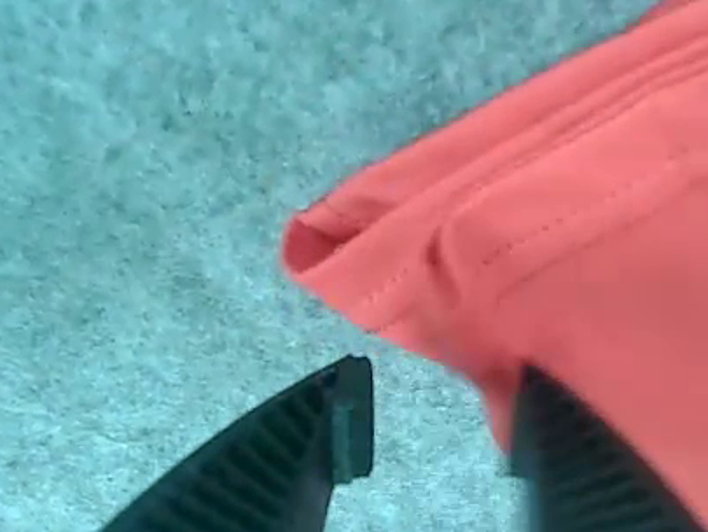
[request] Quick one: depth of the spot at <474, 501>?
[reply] 7.7in
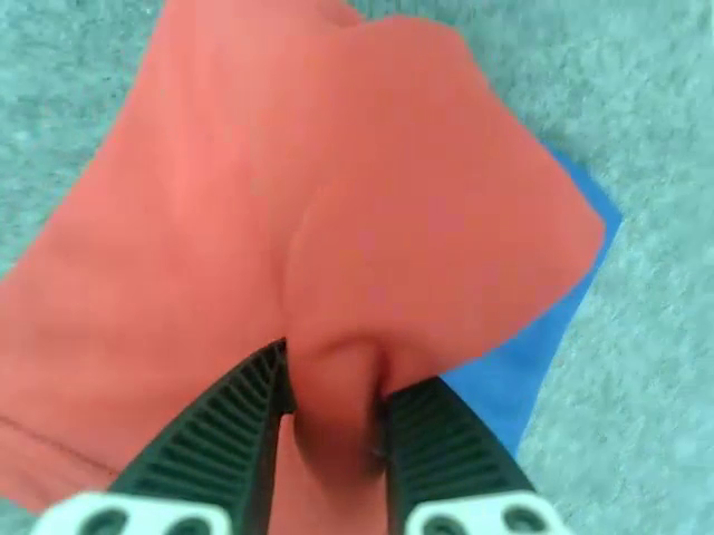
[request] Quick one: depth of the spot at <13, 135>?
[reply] 6.7in
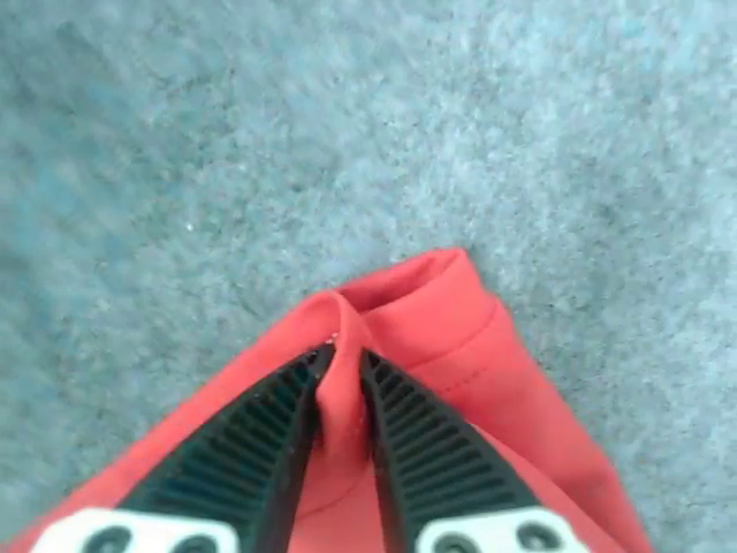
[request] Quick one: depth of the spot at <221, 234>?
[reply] 5.3in
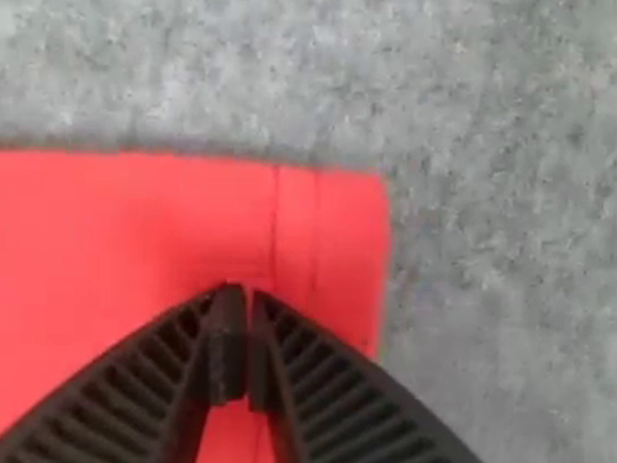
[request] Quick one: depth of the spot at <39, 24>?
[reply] 5.0in
